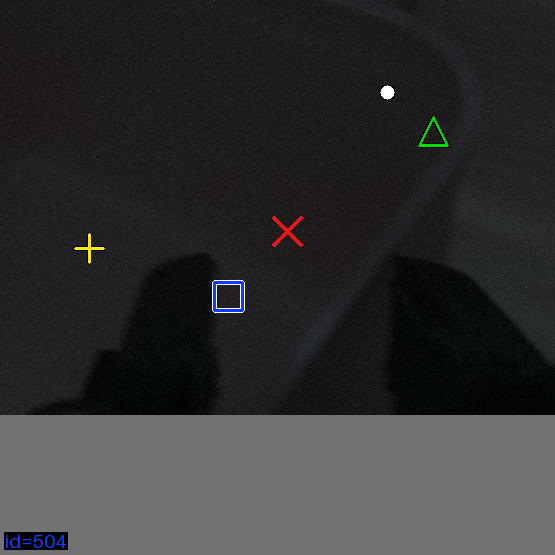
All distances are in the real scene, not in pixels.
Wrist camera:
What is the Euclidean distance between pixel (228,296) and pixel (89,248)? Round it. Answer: 6 cm
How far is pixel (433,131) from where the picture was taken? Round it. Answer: 13 cm
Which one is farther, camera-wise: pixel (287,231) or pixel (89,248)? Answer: pixel (89,248)
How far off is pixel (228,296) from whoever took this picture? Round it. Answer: 25 cm
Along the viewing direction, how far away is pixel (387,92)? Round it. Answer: 14 cm
